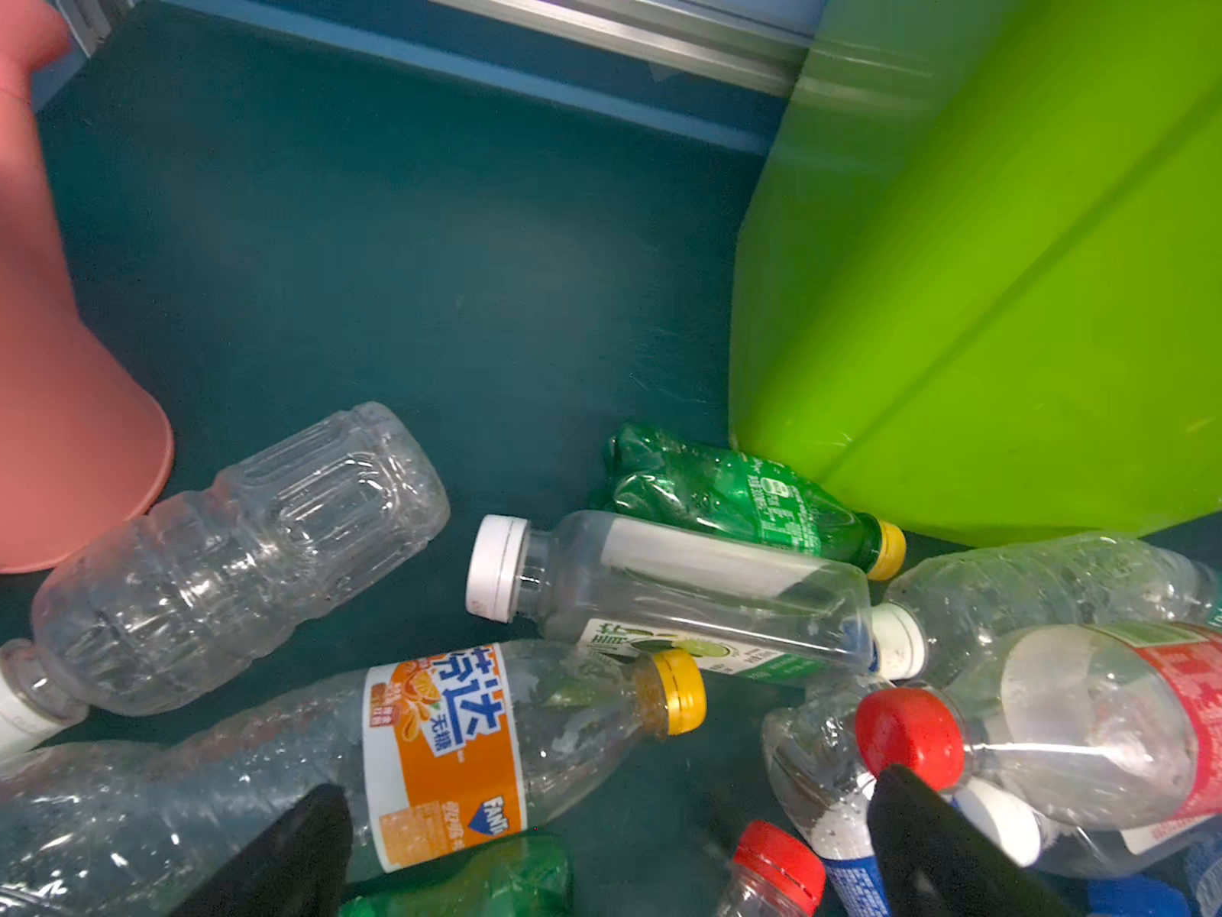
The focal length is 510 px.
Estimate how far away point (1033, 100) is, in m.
0.13
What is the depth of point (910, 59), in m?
0.18
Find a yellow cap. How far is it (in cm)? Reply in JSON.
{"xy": [680, 673], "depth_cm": 19.7}
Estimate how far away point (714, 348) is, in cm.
32.7
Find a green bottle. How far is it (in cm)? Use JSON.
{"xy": [705, 488], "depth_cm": 22.9}
